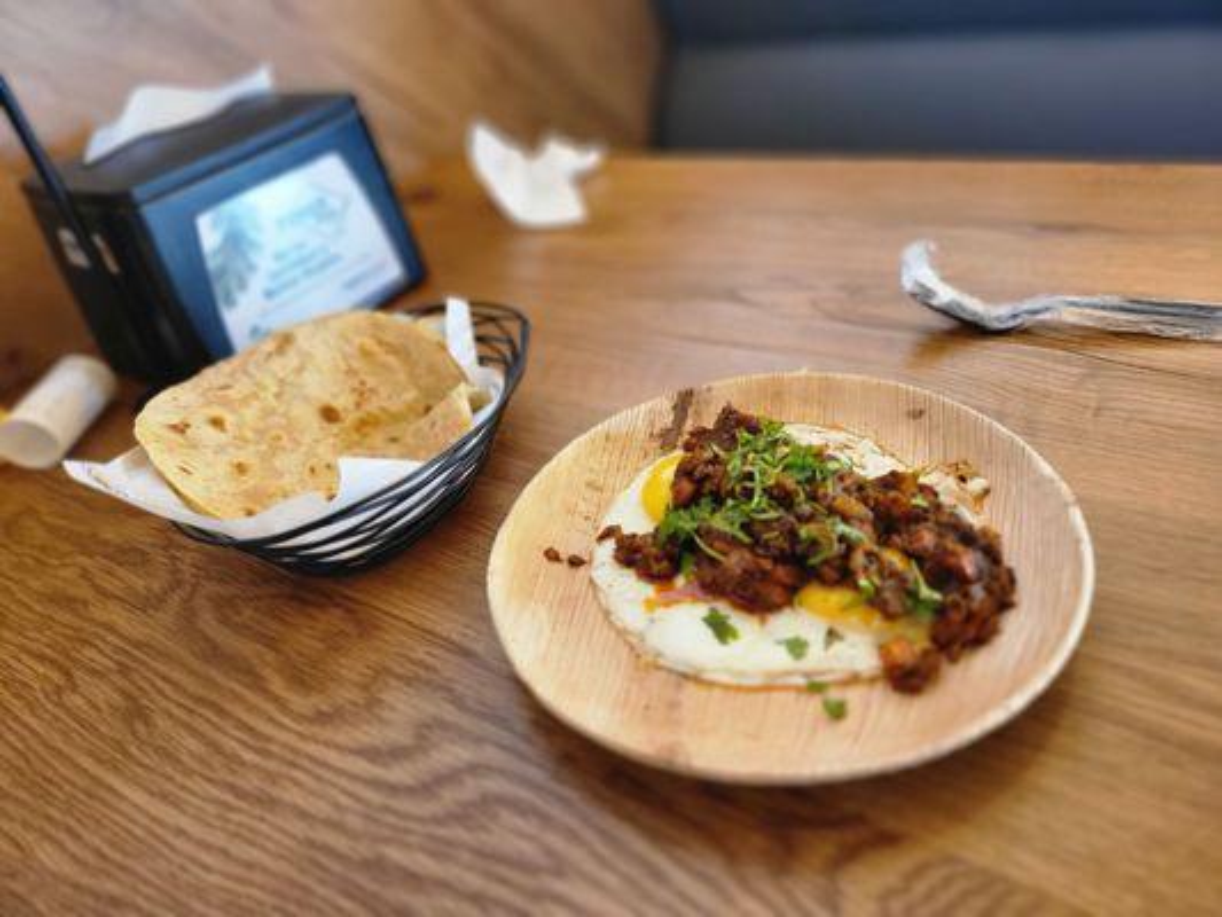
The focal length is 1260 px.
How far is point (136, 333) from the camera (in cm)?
78.5
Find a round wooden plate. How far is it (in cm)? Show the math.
Location: (782, 720)
Edge pixels: (494, 615), (1090, 574)
Size in pixels = √((1090 - 494)² + (615 - 574)²) = 597 px
True size ≈ 24.2 cm
Depth = focal length × true size / size in pixels = 1260 × 24.2 / 597 = 51.1 cm
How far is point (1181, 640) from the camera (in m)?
0.503
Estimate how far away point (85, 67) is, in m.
0.865
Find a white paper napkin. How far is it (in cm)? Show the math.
Location: (294, 510)
Edge pixels: (79, 482), (500, 395)
Size in pixels = √((500 - 79)² + (482 - 395)²) = 430 px
True size ≈ 20.0 cm
Depth = focal length × true size / size in pixels = 1260 × 20.0 / 430 = 58.6 cm
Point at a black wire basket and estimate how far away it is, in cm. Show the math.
Location: (418, 487)
Edge pixels: (290, 569), (528, 345)
Size in pixels = √((528 - 290)² + (569 - 345)²) = 327 px
True size ≈ 15.5 cm
Depth = focal length × true size / size in pixels = 1260 × 15.5 / 327 = 59.7 cm
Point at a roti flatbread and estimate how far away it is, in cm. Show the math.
Location: (303, 411)
Edge pixels: (150, 457), (457, 365)
Size in pixels = √((457 - 150)² + (457 - 365)²) = 320 px
True size ≈ 17.1 cm
Depth = focal length × true size / size in pixels = 1260 × 17.1 / 320 = 67.3 cm
